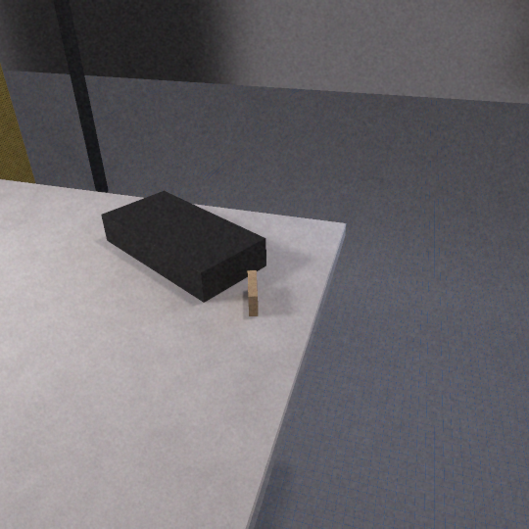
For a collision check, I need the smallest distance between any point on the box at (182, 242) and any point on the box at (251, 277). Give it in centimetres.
2.4
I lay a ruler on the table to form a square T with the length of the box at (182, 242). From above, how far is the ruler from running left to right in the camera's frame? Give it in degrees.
46
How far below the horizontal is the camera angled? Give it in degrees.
33
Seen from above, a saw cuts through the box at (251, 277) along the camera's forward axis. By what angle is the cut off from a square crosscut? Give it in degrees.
87
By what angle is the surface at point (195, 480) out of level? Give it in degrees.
0
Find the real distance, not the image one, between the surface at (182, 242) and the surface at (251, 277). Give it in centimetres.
12.6
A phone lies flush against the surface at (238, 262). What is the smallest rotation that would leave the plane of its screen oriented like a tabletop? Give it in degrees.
90
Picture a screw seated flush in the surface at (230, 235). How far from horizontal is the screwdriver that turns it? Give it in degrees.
90
